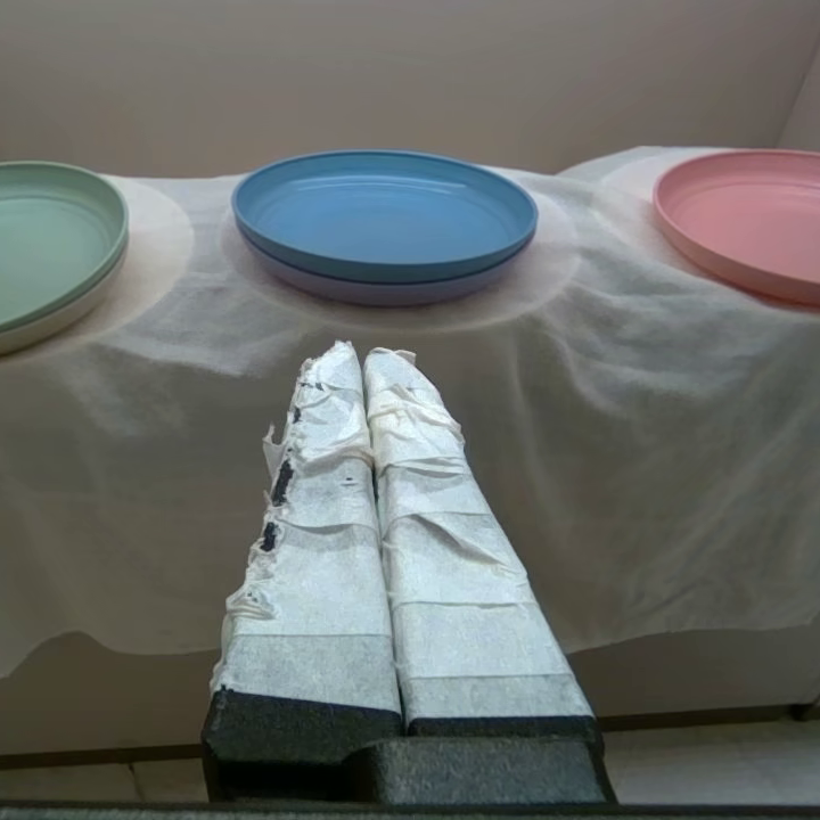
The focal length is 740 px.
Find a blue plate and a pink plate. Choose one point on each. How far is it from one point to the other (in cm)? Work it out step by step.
Blue plate: at (386, 218), depth ≈ 50.9 cm
Pink plate: at (817, 229), depth ≈ 49.8 cm
Gap in the image plane ≈ 29.1 cm
Depth gap = 50.9 − 49.8 = 1.1 cm
Straight-line distance = √(gap in the image plane² + depth gap²) = √(29.1² + 1.1²) = 29.1 cm
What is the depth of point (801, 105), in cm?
66.6
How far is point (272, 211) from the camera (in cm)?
50.8
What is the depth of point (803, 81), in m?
0.662
